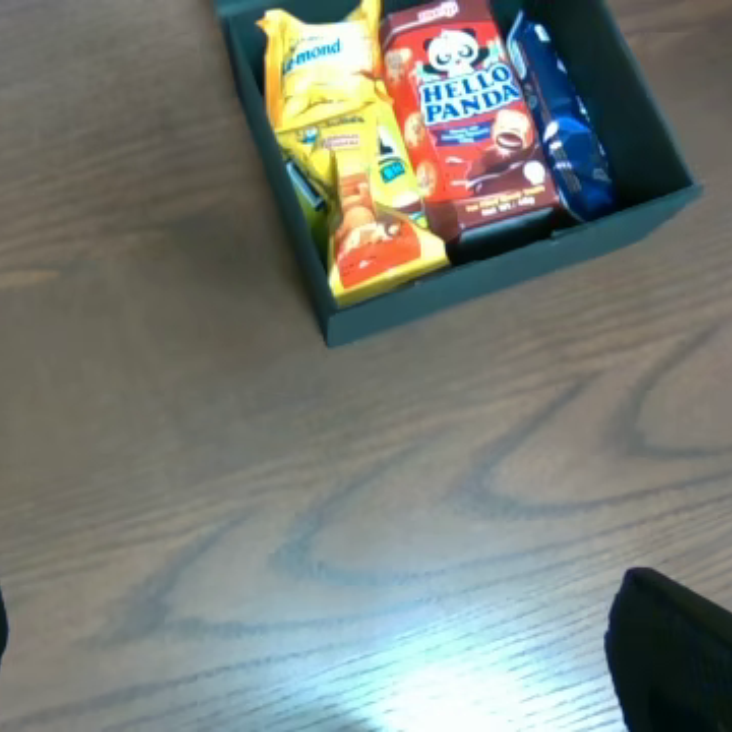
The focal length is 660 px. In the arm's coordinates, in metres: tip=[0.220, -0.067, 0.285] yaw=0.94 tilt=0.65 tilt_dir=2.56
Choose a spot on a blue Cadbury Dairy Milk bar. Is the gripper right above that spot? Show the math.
Blue Cadbury Dairy Milk bar: pixel (576, 155)
Where the gripper would land: (318, 524)
Offset right in the image: about 0.149 m
Offset up in the image: about 0.209 m
Image right, in the arm's axes = (cos(yaw), sin(yaw)) = (cos(0.94), sin(0.94)) = (0.590, 0.808)
Image up, in the arm's axes = (-sin(yaw), cos(yaw)) = (-0.808, 0.590)
Move = offset right * image right + offset up * image up = 0.149 * (0.590, 0.808) + 0.209 * (-0.808, 0.590) = (-0.081, 0.244) m
New position = tip + move = (0.220, -0.067) + (-0.081, 0.244) = (0.139, 0.177) m
Distance to move = sqrt((-0.081)^2 + 0.244^2) = 0.257 m
Lined up (within 0.02 m)? 0.257 >= 0.02, so no
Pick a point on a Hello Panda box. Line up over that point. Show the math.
Hello Panda box: pixel (450, 80)
Where the gripper would land: (318, 524)
Offset right in the image: about 0.077 m
Offset up in the image: about 0.251 m
Image right, in the arm's axes = (cos(yaw), sin(yaw)) = (cos(0.94), sin(0.94)) = (0.590, 0.808)
Image up, in the arm's axes = (-sin(yaw), cos(yaw)) = (-0.808, 0.590)
Move = offset right * image right + offset up * image up = 0.077 * (0.590, 0.808) + 0.251 * (-0.808, 0.590) = (-0.157, 0.210) m
New position = tip + move = (0.220, -0.067) + (-0.157, 0.210) = (0.063, 0.143) m
Distance to move = sqrt((-0.157)^2 + 0.210^2) = 0.262 m
Lined up to begin with (within 0.02 m)? 0.262 >= 0.02, so no
